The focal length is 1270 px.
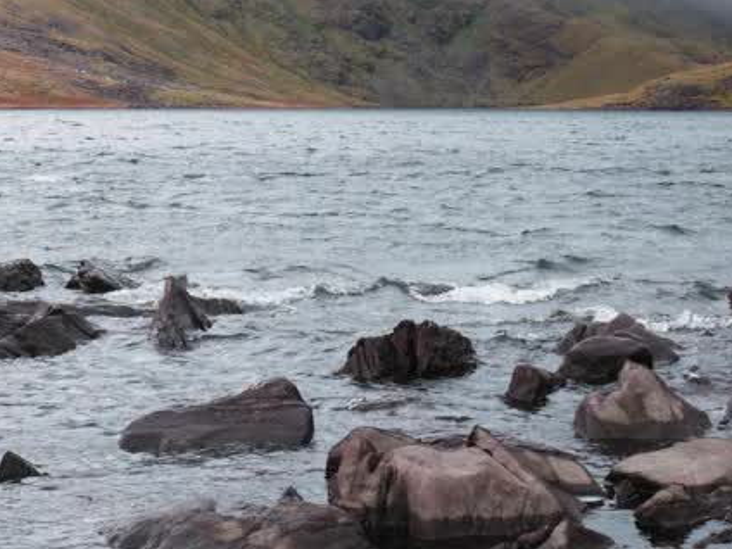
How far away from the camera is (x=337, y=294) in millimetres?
37586

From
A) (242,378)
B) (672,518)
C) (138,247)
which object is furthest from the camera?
(138,247)

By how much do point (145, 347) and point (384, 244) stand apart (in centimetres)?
2190

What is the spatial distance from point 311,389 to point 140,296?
13509 mm

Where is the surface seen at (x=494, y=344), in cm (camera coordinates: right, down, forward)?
(301, 166, 2984)

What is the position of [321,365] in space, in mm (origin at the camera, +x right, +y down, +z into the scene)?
(-957, 1976, 27458)

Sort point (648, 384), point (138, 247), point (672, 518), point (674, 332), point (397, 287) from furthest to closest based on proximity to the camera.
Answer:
point (138, 247), point (397, 287), point (674, 332), point (648, 384), point (672, 518)

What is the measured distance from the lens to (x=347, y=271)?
42332 mm

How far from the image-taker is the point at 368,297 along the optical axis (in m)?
37.1

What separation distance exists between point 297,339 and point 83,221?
30735mm

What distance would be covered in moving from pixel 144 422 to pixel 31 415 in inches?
112

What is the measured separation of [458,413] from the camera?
22764 millimetres

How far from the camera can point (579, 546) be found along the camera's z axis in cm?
1498

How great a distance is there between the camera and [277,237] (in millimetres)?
52506

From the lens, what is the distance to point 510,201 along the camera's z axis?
7145cm

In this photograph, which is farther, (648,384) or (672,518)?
(648,384)

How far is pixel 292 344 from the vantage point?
29.9m

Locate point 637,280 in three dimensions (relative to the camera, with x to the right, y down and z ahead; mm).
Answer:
(8649, 219, 40611)

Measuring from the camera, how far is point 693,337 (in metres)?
30.4

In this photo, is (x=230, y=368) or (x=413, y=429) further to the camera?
(x=230, y=368)

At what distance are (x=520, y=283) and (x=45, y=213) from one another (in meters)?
30.7

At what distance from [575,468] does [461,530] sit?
9.11ft
